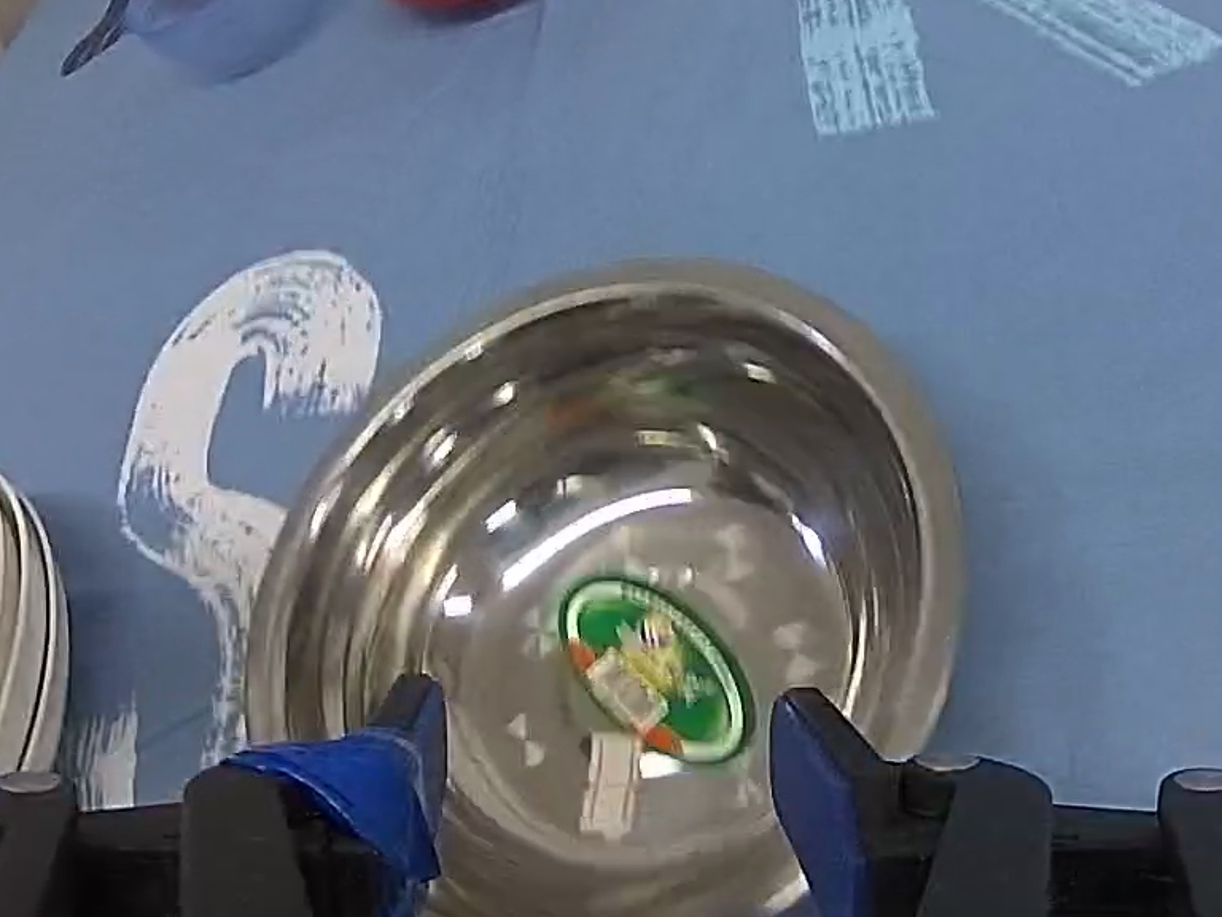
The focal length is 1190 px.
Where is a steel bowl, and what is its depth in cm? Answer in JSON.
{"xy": [669, 494], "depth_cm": 26.7}
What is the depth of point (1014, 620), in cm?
22.4
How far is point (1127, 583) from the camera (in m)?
0.22
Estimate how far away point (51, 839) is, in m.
0.08
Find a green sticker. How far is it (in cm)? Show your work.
Pixel: (642, 653)
Edges: (609, 716), (703, 623)
Size in the image = √((703 - 609)² + (716 - 623)²) = 132 px
True size ≈ 2.8 cm
Depth = focal length · true size / size in the image = 1190 · 2.8 / 132 = 25.2 cm
